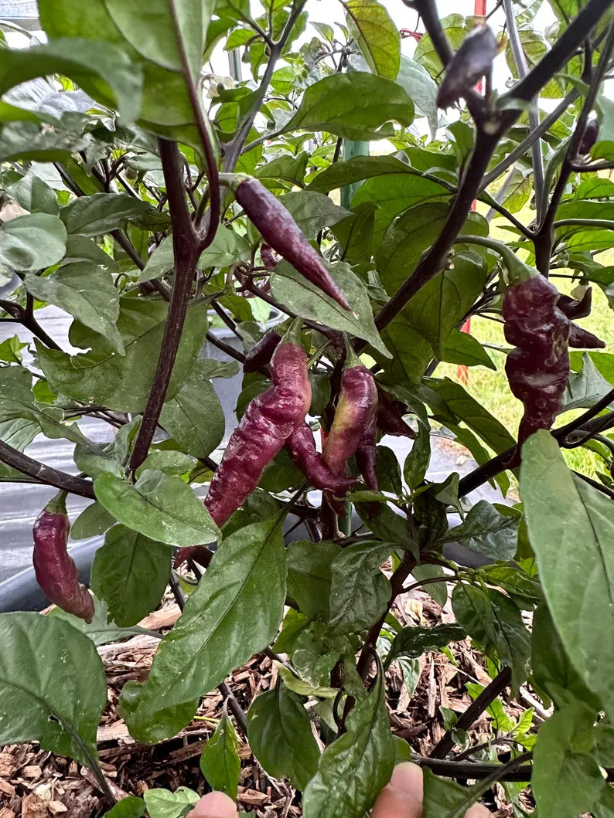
[INFO] greater camera distance (the plant stem at (179, 296), the purple pepper with rough skin at (350, 415)): The purple pepper with rough skin
[INFO] the purple pepper with rough skin at (350, 415) tip-to-tip length: 5.7 cm
[INFO] camera depth of the wrinkled purple pepper at (286, 235): 24.8 cm
